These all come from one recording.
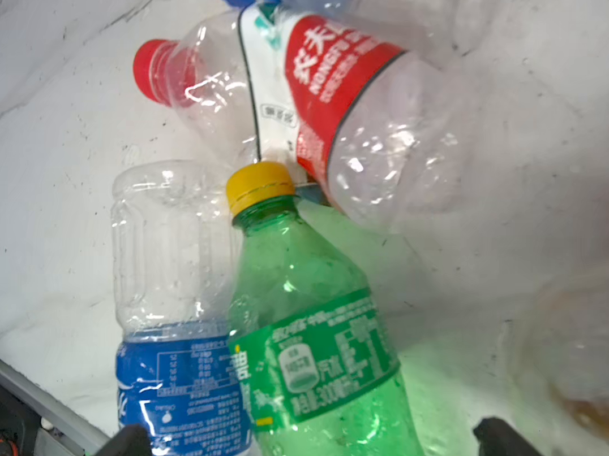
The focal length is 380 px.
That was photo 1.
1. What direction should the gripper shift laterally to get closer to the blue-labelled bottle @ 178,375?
left
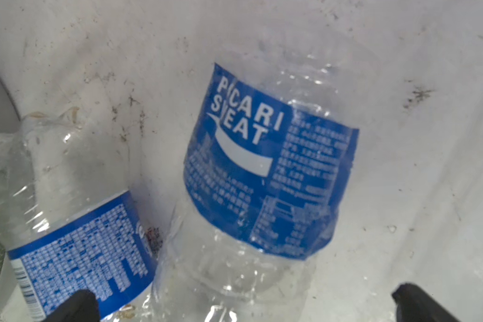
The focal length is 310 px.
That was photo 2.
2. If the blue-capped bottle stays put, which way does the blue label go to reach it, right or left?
left
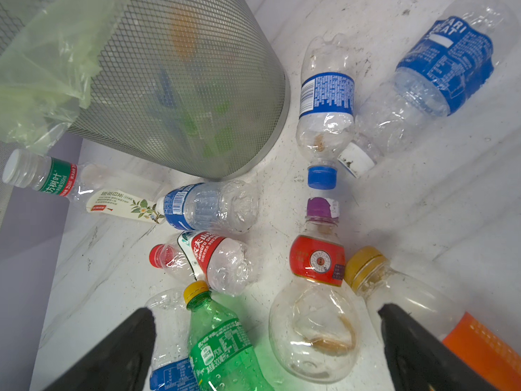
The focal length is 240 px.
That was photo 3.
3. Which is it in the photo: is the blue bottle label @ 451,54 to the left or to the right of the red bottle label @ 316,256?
right
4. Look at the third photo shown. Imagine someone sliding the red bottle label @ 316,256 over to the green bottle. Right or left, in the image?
left
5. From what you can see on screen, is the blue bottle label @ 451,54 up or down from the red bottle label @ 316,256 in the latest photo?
up
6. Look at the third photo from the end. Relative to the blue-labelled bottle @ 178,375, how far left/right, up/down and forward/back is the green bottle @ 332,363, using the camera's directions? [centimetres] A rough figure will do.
6 centimeters right, 1 centimeter up and 3 centimeters back
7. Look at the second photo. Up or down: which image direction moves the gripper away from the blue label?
down
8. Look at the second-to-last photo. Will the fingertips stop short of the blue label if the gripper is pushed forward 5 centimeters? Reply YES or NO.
NO
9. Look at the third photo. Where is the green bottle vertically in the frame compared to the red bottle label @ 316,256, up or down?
down
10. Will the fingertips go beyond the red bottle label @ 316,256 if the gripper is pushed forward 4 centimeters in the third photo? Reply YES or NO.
NO
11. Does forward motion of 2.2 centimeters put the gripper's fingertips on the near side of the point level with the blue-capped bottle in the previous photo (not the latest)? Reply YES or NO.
YES
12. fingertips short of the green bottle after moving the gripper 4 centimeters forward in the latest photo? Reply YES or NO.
YES
